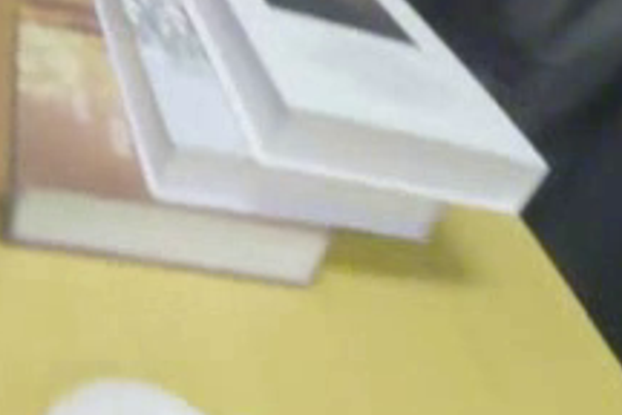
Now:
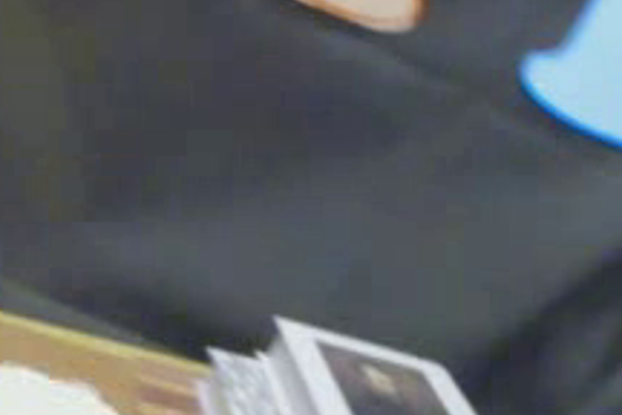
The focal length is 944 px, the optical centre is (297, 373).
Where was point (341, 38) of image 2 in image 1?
out of view
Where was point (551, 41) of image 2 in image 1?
out of view
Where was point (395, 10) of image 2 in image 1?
out of view
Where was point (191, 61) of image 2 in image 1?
out of view
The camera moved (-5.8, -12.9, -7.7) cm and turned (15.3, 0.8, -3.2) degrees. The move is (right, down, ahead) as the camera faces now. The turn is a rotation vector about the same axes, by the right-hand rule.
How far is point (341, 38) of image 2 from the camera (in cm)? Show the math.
Same point in image 1: out of view, so can't triangulate
Estimated depth ≈ 74.8 cm
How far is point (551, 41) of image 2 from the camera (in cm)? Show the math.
Same point in image 1: out of view, so can't triangulate
Estimated depth ≈ 78.4 cm
